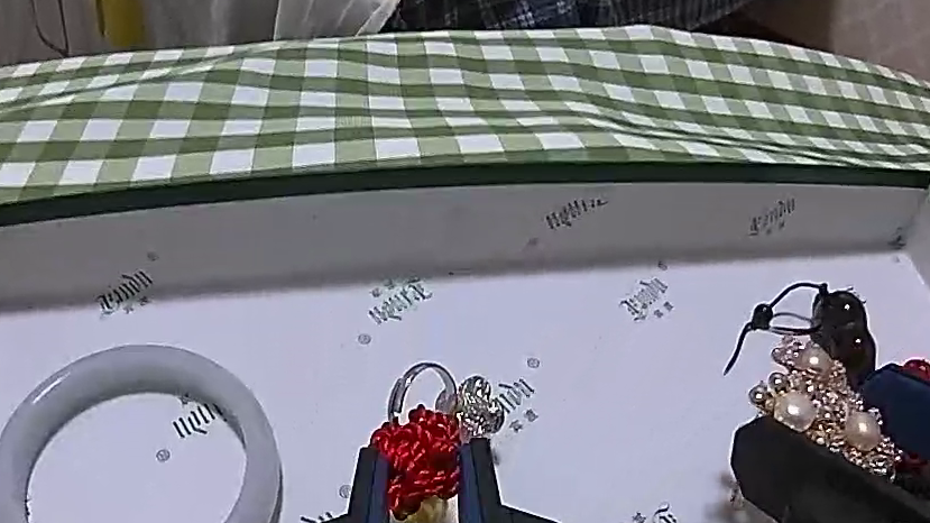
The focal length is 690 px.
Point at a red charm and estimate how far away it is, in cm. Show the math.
Location: (419, 444)
Edges: (409, 414), (432, 497)
Size in pixels = sqrt((432 - 409)**2 + (497 - 414)**2) = 86 px
Actual size ~ 1.6 cm
Depth = focal length * actual size / size in pixels = 690 * 1.6 / 86 = 12.8 cm
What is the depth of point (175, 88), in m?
0.271
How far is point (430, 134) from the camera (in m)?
0.246
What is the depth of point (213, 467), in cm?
14.9
